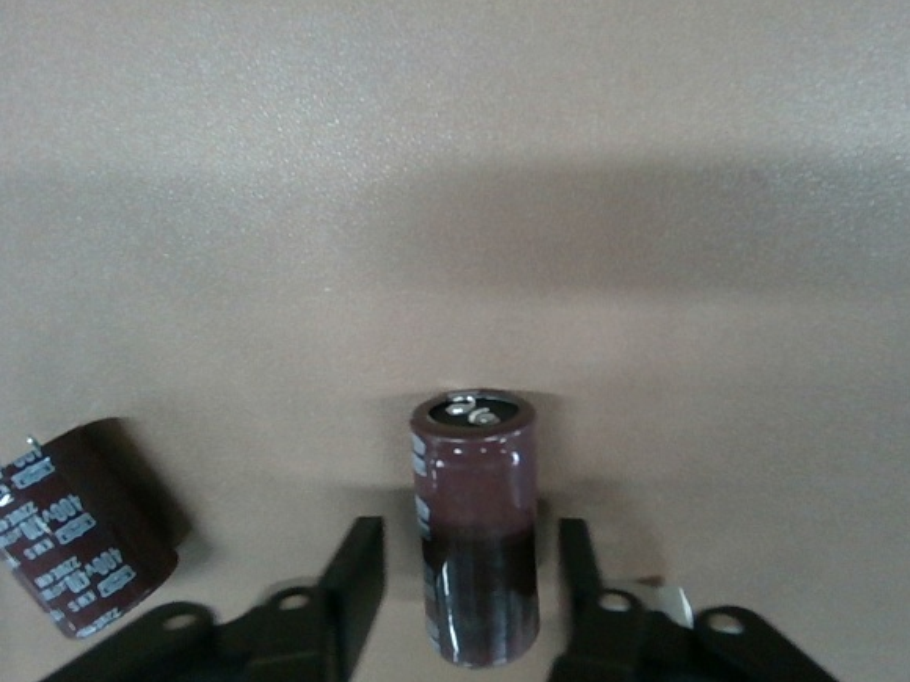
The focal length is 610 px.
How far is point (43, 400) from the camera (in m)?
0.163
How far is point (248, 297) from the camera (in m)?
0.154
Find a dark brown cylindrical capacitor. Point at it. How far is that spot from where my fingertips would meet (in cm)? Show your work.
Where the fingertips would meet: at (468, 572), depth: about 16.4 cm
Dark brown cylindrical capacitor: at (473, 436), depth: about 13.2 cm
Ahead = object depth - fingertip depth = 13.2 - 16.4 = -3.2 cm
Right of the fingertips: about 0.3 cm
Down from the fingertips: about -4.2 cm
Distance = sqrt(ahead^2 + right^2 + down^2) = sqrt((-3.2)^2 + 0.3^2 + (-4.2)^2) = 5.3 cm
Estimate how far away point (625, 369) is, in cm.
15.5
